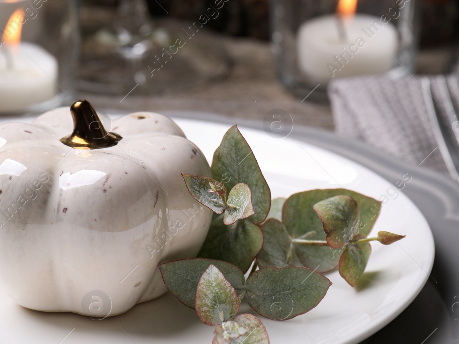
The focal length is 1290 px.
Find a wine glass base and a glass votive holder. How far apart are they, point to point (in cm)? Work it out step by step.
Wine glass base: at (151, 62), depth: about 71.0 cm
Glass votive holder: at (343, 11), depth: about 68.2 cm
Offset across the image: about 10.6 cm
Depth offset = 71.0 - 68.2 = 2.8 cm
Straight-line distance = sqrt(offset across the image^2 + depth offset^2) = sqrt(10.6^2 + 2.8^2) = 11.0 cm
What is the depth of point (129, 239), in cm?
42.4
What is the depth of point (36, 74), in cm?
63.0
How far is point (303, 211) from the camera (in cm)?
45.0
